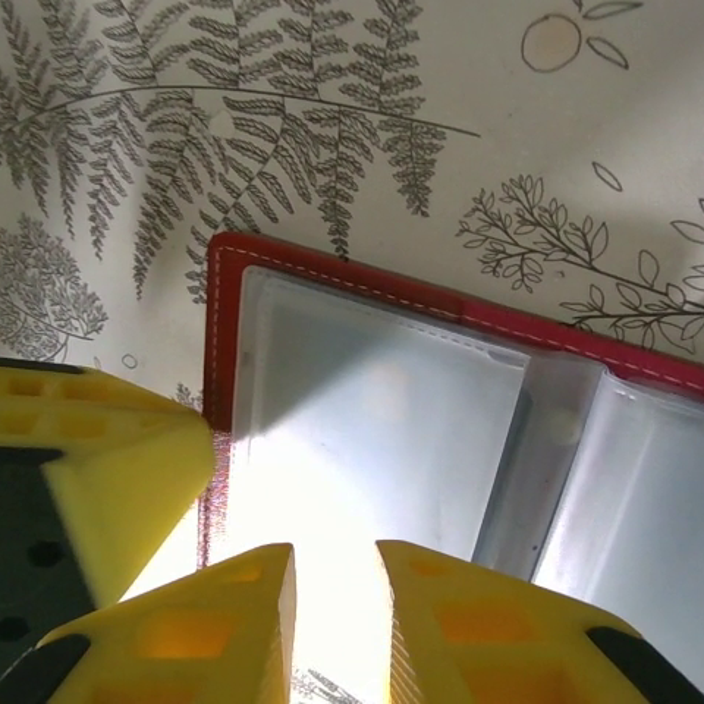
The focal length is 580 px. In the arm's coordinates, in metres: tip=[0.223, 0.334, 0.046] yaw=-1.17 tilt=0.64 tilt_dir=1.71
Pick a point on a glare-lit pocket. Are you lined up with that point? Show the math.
Glare-lit pocket: pixel (368, 411)
Spot straight below the gripper: (420, 490)
Error right in the picture ≈ -0.013 m
Error up in the picture ≈ 0.014 m
Picture right, in the arm's axes = (cos(yaw), sin(yaw)) = (cos(-1.17), sin(-1.17)) = (0.390, -0.921)
Picture up, in the arm's axes = (-sin(yaw), cos(yaw)) = (0.921, 0.390)
Move = error right × picture right + error up × picture up = -0.013 × (0.390, -0.921) + 0.014 × (0.921, 0.390) = (0.008, 0.017) m
New position = tip + move = (0.223, 0.334) + (0.008, 0.017) = (0.231, 0.351) m
Length of the move = √(0.008² + 0.017²) = 0.019 m
Lined up (within 0.02 m)? 0.019 < 0.02, so yes
